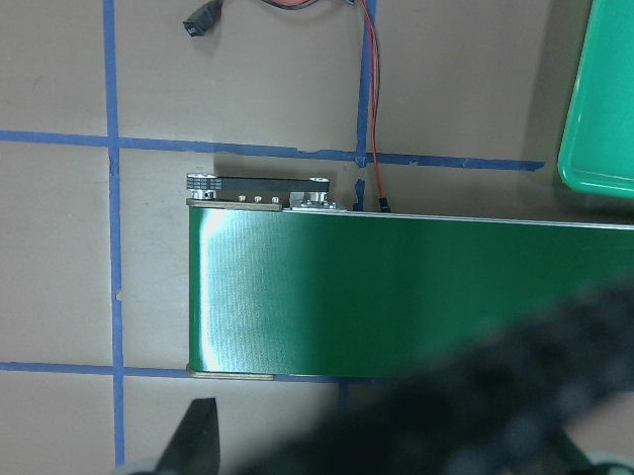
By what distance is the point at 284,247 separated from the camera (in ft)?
1.315

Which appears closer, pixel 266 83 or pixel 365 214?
pixel 365 214

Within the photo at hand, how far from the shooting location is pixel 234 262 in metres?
0.402

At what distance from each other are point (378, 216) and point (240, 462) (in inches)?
13.01

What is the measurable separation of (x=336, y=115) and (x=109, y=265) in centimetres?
27.3

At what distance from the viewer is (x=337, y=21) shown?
43.7cm

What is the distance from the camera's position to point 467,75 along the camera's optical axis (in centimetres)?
45.1

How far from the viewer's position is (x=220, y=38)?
43.7 centimetres

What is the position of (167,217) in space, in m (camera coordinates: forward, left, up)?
(0.469, 0.150, 0.020)

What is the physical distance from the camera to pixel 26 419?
20.05 inches

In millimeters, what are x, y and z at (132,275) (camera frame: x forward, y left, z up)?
(480, 188, -39)

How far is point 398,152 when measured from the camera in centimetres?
46.3

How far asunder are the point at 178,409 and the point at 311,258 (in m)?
0.250

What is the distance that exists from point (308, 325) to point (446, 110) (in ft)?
0.809

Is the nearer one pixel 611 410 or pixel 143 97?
pixel 143 97

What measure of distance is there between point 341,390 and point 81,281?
0.971 ft

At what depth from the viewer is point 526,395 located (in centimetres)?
26.1

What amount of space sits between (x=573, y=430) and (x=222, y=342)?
0.418 metres

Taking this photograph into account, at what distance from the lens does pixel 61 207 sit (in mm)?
464

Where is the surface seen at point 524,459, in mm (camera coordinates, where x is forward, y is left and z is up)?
(130, -58, -62)

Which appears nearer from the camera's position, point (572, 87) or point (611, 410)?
point (572, 87)

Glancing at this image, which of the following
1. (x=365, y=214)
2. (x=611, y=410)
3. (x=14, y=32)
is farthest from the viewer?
(x=611, y=410)

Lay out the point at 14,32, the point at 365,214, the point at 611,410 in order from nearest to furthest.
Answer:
the point at 365,214 → the point at 14,32 → the point at 611,410
